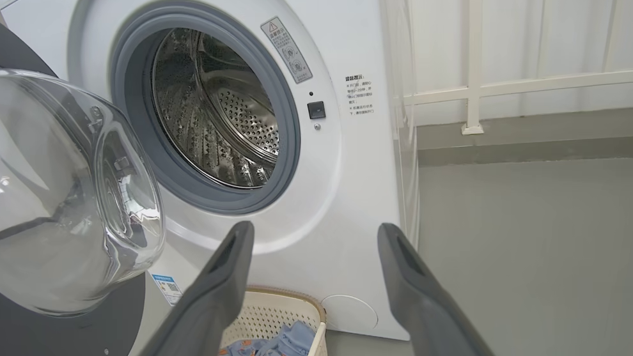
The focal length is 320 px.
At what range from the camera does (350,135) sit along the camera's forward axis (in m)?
0.385

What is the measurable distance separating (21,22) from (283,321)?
658 mm

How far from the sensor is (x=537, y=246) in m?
0.725

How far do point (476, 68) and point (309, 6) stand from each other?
835 millimetres

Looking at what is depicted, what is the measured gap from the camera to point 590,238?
71.2 centimetres

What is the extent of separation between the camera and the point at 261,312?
607 millimetres

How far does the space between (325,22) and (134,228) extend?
1.011ft

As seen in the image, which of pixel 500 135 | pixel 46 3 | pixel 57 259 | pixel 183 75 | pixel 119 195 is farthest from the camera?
pixel 500 135

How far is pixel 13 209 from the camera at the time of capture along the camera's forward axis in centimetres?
24.7

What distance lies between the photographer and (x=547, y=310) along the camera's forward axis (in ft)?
1.906

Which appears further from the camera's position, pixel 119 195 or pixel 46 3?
pixel 46 3

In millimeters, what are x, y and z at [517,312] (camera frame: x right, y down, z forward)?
(373, 250, 589)

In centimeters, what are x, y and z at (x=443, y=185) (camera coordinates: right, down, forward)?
(40.2, 2.4, 102.1)

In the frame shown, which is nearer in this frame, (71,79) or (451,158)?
(71,79)

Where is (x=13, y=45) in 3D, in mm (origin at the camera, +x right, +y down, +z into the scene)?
(-335, -146, 320)

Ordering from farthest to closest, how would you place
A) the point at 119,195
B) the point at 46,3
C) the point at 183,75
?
1. the point at 183,75
2. the point at 46,3
3. the point at 119,195

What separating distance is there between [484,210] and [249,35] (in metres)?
0.773

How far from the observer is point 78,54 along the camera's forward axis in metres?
0.459

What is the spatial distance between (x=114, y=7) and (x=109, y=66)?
0.093 metres

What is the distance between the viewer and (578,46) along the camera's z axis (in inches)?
35.68

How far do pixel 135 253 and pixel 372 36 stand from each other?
0.340 m

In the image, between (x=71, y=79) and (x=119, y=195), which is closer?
(x=119, y=195)

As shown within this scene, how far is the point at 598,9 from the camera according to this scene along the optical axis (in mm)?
848
